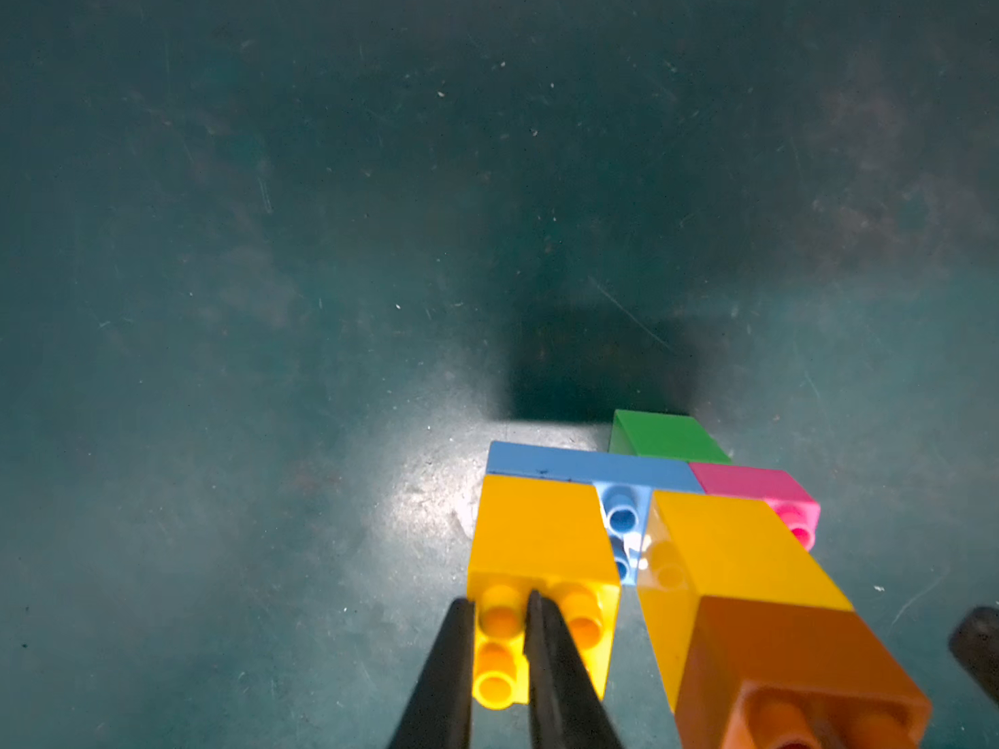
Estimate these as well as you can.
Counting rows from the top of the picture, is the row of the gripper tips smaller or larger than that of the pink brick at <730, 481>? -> The row number is larger for the gripper tips.
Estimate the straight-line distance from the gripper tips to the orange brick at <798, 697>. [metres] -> Something like 0.052 m.
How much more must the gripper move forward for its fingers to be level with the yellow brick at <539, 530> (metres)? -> 0.015 m.
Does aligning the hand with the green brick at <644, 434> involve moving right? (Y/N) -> Y
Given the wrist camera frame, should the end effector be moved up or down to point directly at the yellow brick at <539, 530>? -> Shift up.
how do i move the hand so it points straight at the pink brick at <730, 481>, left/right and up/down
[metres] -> That's 0.063 m right and 0.005 m up.
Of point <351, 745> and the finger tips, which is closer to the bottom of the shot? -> Point <351, 745> is closer to the bottom edge than the finger tips.
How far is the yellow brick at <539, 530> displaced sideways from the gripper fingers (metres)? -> 0.008 m right, more or less.
